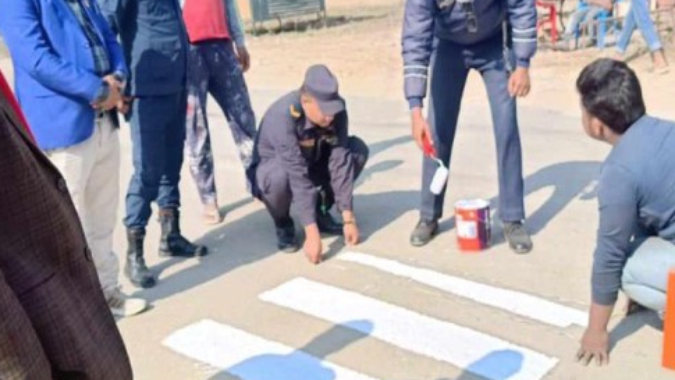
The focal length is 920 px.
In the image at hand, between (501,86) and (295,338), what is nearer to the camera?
(295,338)

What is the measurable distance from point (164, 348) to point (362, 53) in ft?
35.5

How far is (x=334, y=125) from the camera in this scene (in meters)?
5.30

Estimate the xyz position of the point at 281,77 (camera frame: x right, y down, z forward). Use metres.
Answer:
(-0.79, -1.59, 12.91)

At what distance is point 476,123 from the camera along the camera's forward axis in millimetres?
8717

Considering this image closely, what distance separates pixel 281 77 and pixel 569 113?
504cm

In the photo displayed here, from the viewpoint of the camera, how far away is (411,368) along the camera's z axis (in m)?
3.87

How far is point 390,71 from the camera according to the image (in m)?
12.6

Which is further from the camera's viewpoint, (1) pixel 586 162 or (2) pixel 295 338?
(1) pixel 586 162

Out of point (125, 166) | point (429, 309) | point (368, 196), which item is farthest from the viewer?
point (125, 166)

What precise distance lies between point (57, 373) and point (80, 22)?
260 centimetres

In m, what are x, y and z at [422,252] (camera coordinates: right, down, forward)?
(0.49, 0.36, 5.28)

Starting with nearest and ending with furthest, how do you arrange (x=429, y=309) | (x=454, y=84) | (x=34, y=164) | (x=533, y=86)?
(x=34, y=164) → (x=429, y=309) → (x=454, y=84) → (x=533, y=86)

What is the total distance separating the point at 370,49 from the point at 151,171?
10.4 m

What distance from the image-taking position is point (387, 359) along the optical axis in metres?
3.97

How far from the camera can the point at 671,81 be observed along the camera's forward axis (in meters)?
10.1

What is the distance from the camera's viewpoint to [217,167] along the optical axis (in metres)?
7.71

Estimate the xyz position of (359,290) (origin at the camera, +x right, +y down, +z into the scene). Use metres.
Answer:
(0.12, 0.52, 4.75)

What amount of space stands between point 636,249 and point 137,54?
279 cm

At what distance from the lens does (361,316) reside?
174 inches

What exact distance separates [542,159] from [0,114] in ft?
19.6

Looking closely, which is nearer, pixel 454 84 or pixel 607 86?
pixel 607 86

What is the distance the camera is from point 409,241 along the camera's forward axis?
5462 millimetres
